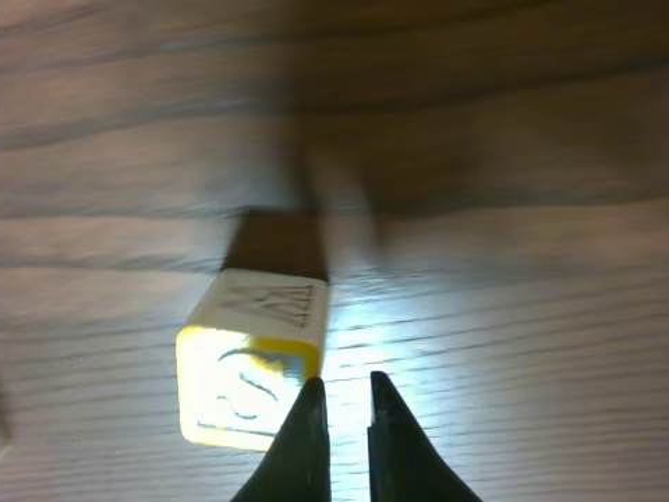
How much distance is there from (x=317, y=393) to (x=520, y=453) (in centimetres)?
8.6

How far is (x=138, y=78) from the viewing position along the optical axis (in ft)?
0.343

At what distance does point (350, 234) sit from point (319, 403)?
4.6 cm

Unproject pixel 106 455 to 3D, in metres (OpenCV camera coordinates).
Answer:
(-0.074, 0.066, 0.146)

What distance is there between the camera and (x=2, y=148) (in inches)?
4.40

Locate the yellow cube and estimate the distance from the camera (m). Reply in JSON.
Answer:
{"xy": [247, 379], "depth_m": 0.098}

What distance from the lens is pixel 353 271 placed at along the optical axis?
4.67 inches

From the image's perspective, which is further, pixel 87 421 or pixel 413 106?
pixel 87 421

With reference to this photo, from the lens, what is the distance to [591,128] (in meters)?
0.103

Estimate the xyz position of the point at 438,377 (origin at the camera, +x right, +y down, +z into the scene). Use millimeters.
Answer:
(30, 36, 129)

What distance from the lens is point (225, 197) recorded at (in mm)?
113

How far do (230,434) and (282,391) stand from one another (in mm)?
18

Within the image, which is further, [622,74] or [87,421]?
[87,421]

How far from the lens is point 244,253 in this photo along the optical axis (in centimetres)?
11.8

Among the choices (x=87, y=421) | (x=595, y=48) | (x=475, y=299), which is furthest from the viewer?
(x=87, y=421)

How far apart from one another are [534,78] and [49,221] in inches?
4.91

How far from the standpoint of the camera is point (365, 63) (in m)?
0.101

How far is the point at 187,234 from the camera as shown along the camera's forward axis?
0.117m
